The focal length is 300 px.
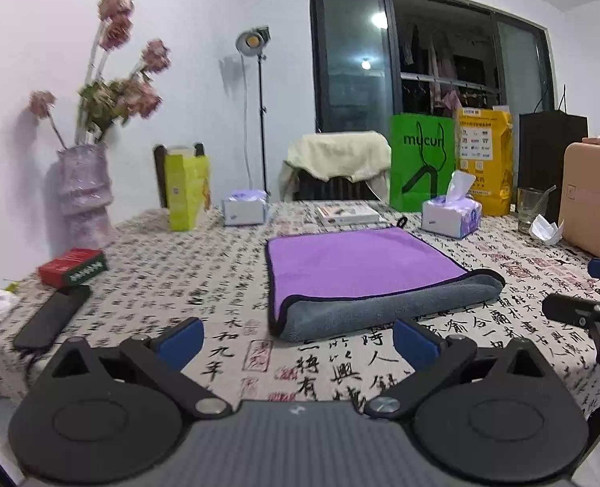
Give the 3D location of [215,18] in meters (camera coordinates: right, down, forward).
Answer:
(-0.537, -1.445, 1.438)

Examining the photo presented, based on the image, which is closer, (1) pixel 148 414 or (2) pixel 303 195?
(1) pixel 148 414

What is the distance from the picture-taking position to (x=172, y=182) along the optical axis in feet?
2.081

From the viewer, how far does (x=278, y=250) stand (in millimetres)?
509

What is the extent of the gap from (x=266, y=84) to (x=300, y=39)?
0.461m

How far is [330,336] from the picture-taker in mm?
283

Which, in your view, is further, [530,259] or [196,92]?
[196,92]

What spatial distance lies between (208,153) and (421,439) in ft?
5.443

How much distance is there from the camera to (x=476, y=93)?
2.609 meters

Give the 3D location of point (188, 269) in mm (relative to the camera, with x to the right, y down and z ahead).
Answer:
(-179, 42, 454)

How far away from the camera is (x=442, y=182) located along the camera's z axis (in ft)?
2.480

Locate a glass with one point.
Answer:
(533, 210)

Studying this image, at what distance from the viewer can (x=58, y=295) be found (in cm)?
33.7

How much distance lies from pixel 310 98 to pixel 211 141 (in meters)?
0.874

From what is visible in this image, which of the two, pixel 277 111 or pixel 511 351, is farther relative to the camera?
pixel 277 111

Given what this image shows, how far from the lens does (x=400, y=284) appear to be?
1.227ft

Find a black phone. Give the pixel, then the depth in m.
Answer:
[51, 317], 0.280 m

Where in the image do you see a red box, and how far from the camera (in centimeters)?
(72, 266), 38.2 centimeters

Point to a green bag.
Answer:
[420, 168]

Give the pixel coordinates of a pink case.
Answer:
(591,203)

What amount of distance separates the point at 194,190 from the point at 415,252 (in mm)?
519

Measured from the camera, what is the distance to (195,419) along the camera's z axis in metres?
0.054
